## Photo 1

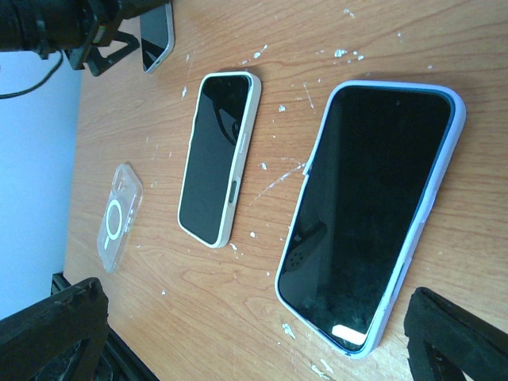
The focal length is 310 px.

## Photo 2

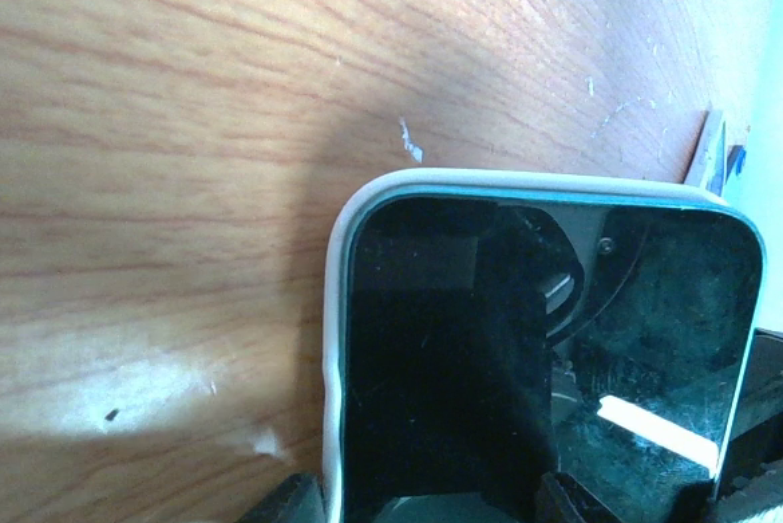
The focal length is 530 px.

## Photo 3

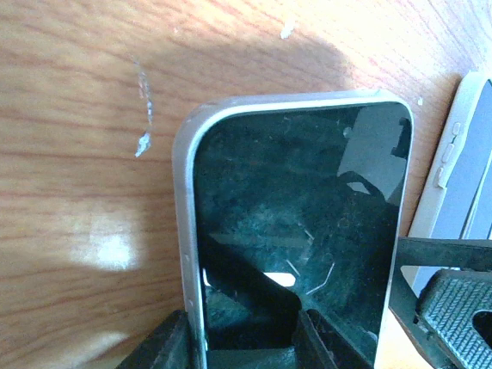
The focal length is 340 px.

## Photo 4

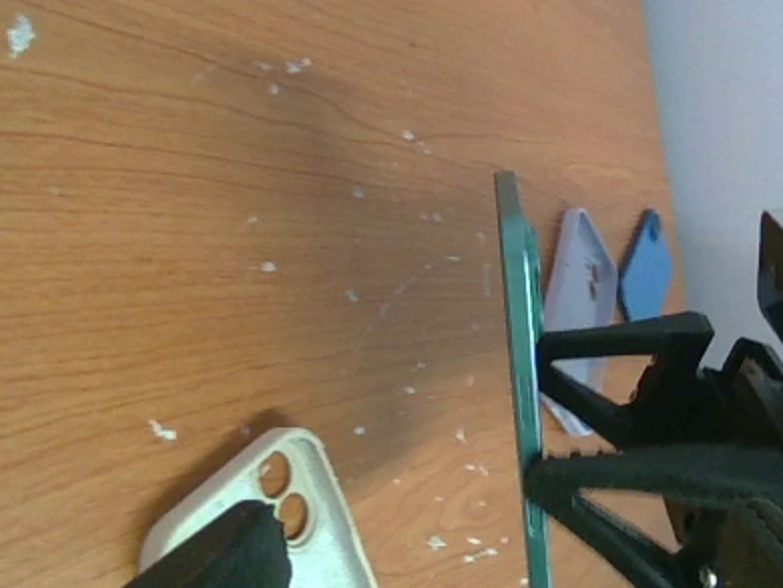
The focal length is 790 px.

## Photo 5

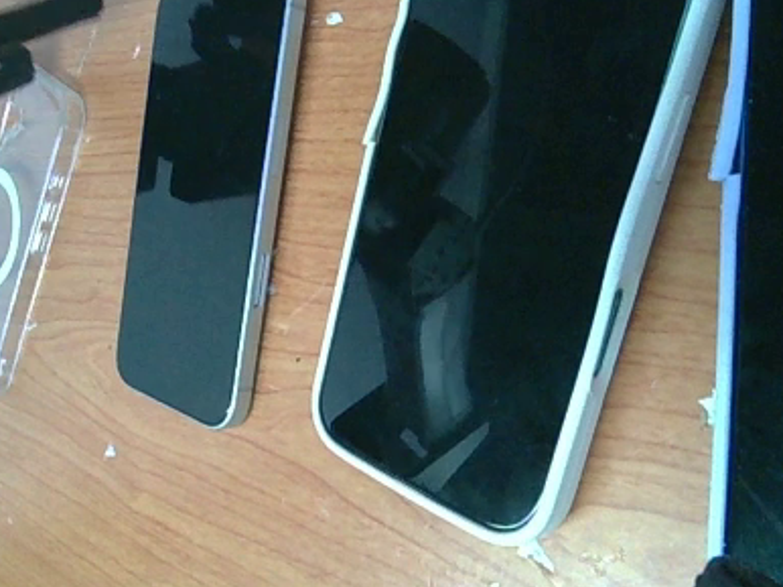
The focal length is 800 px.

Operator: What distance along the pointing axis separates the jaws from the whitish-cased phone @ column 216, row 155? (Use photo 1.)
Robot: 7.3 in.
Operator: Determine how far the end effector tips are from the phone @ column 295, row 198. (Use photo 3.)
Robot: 1.6 in.
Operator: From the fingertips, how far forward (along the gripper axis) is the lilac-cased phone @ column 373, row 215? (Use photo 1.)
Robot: 2.9 in.
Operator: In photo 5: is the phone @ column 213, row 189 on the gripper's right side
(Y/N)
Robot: N.
